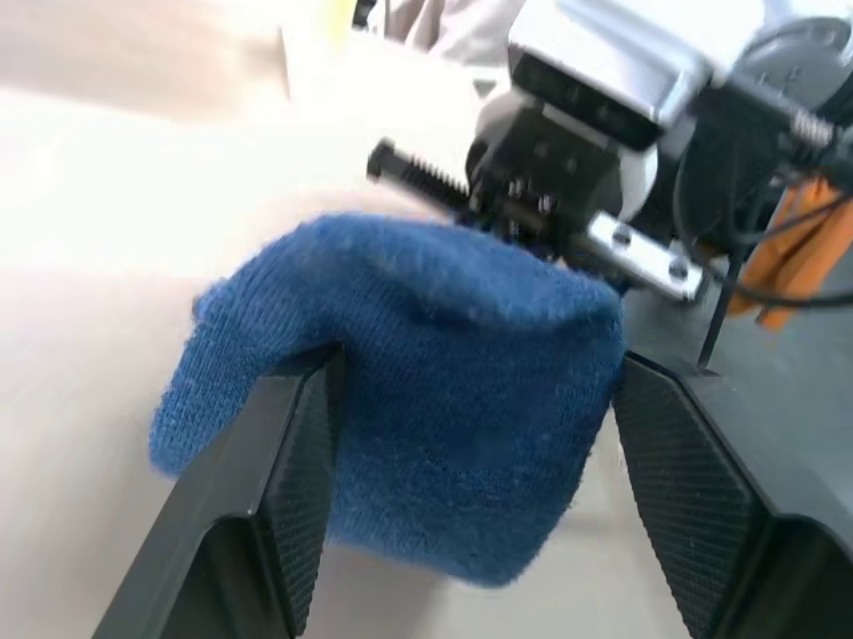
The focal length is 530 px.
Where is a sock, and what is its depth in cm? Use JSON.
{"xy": [427, 388], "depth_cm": 9.9}
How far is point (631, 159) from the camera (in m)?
0.172
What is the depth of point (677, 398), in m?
0.076
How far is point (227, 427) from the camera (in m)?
0.070
